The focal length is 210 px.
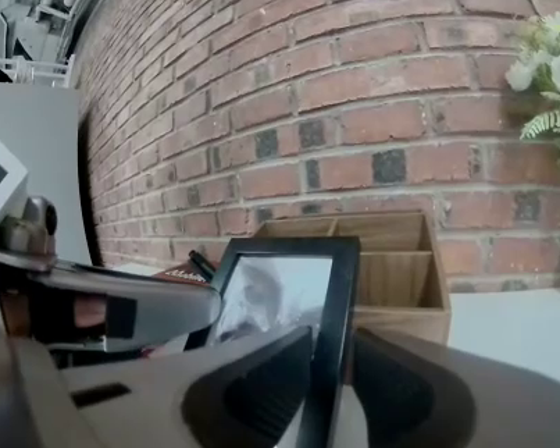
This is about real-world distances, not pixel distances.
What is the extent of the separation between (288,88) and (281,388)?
0.337m

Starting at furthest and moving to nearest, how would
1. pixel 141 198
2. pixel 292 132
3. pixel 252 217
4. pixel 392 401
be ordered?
pixel 141 198
pixel 252 217
pixel 292 132
pixel 392 401

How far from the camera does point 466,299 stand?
7.02 inches

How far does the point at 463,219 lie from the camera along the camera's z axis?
18.6 cm

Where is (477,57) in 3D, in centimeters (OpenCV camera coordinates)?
(22.0, -20.8, 14.0)

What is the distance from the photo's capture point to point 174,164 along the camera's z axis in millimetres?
447

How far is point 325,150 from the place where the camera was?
0.877 ft

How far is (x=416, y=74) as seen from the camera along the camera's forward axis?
0.187m

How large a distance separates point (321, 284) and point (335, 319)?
0.024 meters

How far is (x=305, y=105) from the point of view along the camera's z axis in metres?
0.271

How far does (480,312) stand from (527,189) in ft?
0.523

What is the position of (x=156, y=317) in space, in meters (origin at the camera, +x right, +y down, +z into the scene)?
(-0.065, 0.046, 0.100)

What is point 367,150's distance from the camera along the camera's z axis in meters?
0.237

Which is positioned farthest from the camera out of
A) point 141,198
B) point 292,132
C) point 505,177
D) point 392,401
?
point 141,198

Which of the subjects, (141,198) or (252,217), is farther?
(141,198)

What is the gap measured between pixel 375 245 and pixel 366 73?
22.0 centimetres

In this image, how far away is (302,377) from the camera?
98 mm

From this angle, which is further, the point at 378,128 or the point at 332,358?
the point at 378,128

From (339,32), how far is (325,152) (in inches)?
6.98

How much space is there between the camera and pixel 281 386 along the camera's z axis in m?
0.082

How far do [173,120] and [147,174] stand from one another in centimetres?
16.5

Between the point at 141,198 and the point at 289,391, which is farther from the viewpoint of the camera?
the point at 141,198

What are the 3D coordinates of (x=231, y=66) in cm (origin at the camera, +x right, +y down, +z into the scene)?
(-9.8, -27.5, 32.9)
